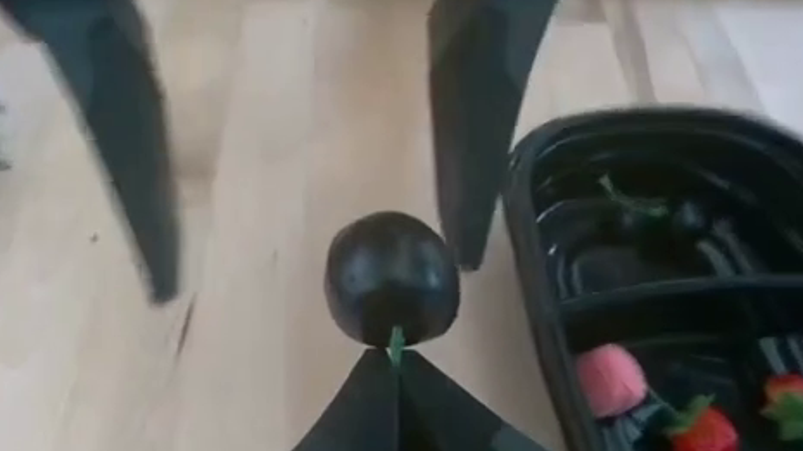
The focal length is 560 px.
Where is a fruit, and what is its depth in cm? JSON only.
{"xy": [391, 275], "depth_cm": 10.2}
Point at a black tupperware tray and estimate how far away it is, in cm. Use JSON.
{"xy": [739, 301], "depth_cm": 23.8}
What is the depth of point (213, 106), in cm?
31.8
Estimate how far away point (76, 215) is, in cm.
27.7
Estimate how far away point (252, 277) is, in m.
0.26
